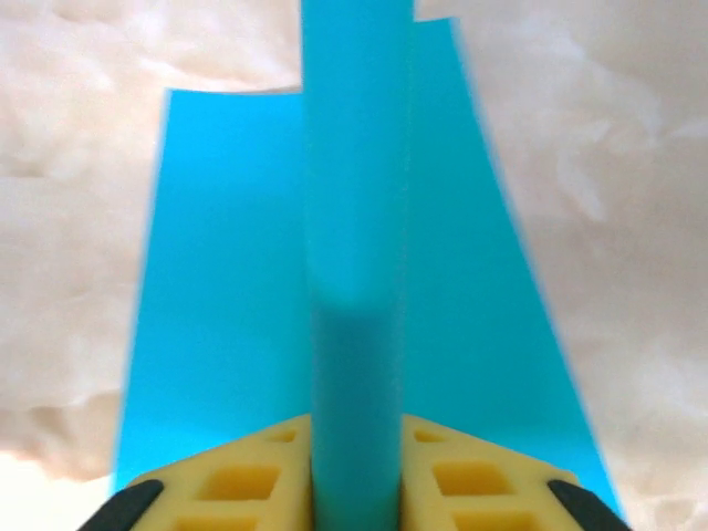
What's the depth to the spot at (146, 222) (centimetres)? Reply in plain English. Seen from the camera, the spot at (146, 222) lies at a depth of 11.9 centimeters.
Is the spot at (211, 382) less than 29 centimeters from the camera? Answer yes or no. yes
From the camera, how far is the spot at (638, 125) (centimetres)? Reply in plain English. From the lens, the spot at (638, 125) is about 11.2 centimeters away.
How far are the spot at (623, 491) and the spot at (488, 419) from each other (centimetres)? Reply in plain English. The distance separating the spot at (623, 491) and the spot at (488, 419) is roughly 4.1 centimeters.
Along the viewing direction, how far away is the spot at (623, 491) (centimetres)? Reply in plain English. The spot at (623, 491) lies at roughly 11.3 centimeters from the camera.
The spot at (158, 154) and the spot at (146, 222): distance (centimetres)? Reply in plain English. As the crow flies, the spot at (158, 154) to the spot at (146, 222) is 1.9 centimeters.
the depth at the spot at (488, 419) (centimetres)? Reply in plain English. The estimated depth of the spot at (488, 419) from the camera is 11.3 centimeters.
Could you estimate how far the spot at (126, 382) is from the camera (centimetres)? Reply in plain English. In this image, the depth of the spot at (126, 382) is roughly 12.0 centimeters.
